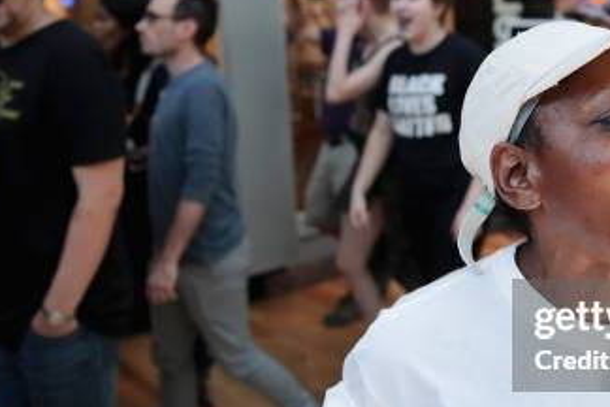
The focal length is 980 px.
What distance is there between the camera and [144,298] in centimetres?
419

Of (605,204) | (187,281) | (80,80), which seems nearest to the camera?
(605,204)

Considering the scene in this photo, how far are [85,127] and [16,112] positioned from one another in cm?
16

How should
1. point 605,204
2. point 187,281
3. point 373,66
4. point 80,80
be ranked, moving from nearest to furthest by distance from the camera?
point 605,204 → point 80,80 → point 187,281 → point 373,66

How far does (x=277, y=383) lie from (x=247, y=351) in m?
0.16

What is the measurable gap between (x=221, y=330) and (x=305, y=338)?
173 centimetres

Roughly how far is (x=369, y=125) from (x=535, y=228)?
3.45m

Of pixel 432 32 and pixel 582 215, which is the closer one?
pixel 582 215

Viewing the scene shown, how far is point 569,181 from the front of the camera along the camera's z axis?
1.06m

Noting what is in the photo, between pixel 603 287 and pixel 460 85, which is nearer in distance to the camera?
pixel 603 287

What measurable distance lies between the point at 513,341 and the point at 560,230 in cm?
14

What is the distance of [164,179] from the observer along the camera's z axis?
3.40 metres

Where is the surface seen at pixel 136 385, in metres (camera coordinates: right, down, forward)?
(-0.78, 0.85, 4.67)

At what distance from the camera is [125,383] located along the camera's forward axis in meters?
4.70

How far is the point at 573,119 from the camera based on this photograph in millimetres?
1049

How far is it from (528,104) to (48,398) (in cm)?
159

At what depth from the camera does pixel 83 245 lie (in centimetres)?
226

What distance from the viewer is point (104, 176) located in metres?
2.25

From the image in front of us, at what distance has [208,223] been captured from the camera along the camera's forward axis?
340 centimetres

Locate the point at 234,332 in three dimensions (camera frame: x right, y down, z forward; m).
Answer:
(-0.24, 0.45, 3.43)

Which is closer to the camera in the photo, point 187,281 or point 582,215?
point 582,215

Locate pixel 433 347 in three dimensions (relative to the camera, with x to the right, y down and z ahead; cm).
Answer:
(14, 16, 109)

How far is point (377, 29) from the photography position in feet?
15.2
